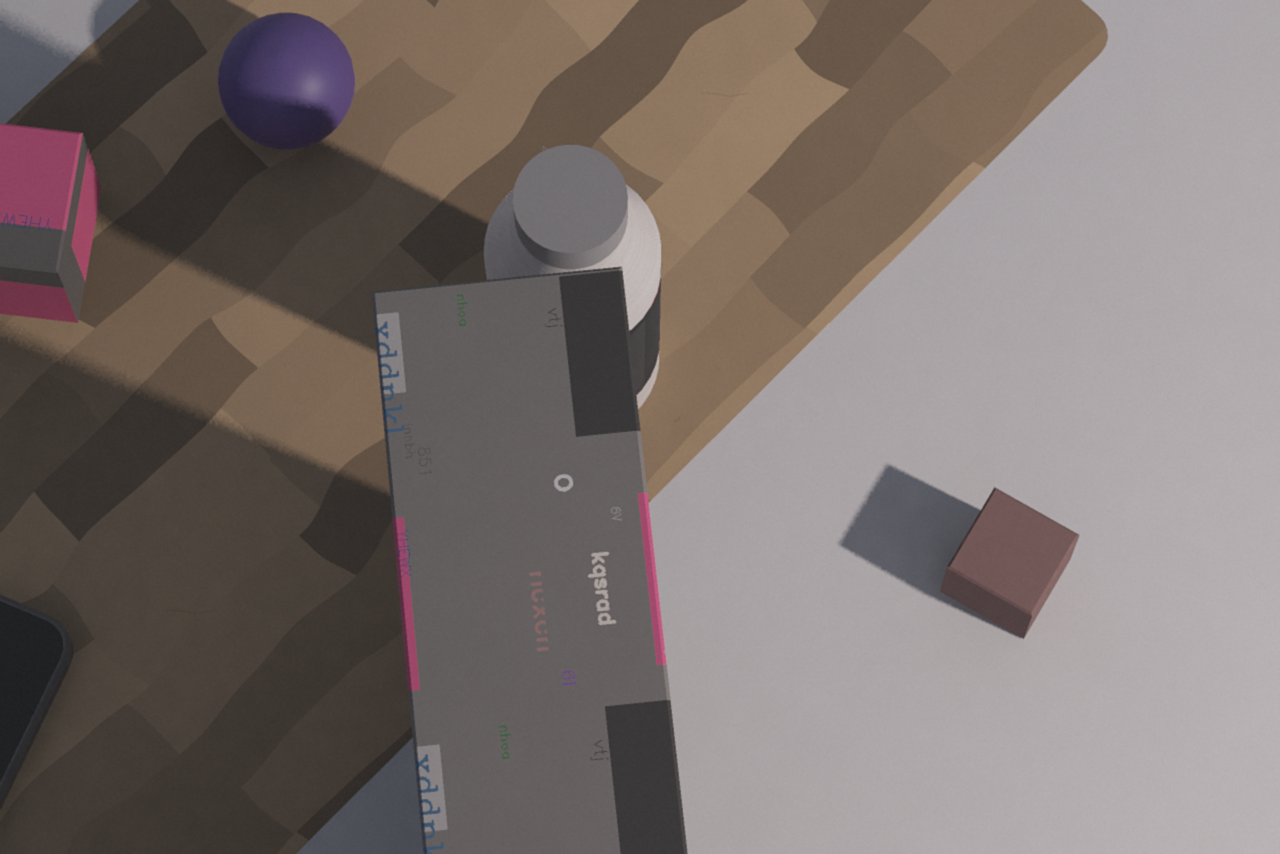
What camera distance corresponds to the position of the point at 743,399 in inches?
47.88

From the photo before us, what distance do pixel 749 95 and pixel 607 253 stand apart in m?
0.159

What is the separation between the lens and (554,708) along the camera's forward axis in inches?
35.40

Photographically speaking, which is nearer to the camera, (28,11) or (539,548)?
(539,548)

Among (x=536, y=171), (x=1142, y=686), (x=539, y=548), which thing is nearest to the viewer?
(x=539, y=548)

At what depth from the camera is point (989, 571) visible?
1.173 meters

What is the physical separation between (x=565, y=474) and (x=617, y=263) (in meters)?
0.203

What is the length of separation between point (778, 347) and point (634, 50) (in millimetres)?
102

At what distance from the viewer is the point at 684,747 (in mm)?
1186

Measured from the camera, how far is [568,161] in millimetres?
1096

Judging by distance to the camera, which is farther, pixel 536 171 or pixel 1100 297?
pixel 1100 297

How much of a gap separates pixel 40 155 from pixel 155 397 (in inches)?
3.12

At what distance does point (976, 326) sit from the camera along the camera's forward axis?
122.3 cm

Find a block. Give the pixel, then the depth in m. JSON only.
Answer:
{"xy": [1009, 562], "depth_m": 1.174}

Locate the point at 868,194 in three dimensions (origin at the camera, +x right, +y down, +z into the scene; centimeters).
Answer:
(6.7, -6.8, 123.5)

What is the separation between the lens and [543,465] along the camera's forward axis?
3.002 ft

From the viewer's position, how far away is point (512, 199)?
1123 mm

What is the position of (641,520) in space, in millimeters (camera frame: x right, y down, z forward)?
(0, 20, 911)
